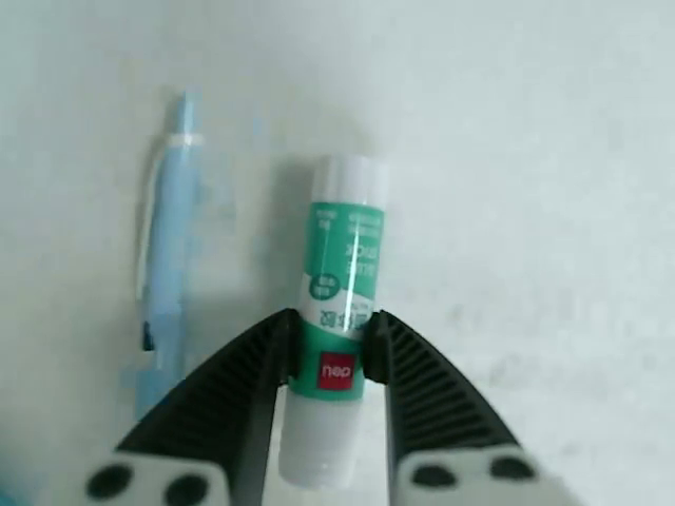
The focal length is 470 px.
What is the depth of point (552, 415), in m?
0.178
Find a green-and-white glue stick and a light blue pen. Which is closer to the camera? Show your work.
Green-and-white glue stick: at (345, 224), depth ≈ 13.7 cm
Light blue pen: at (162, 266), depth ≈ 17.6 cm
Comparison: 13.7 < 17.6
Closer: green-and-white glue stick
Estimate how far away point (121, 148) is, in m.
0.171
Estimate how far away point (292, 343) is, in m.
0.136
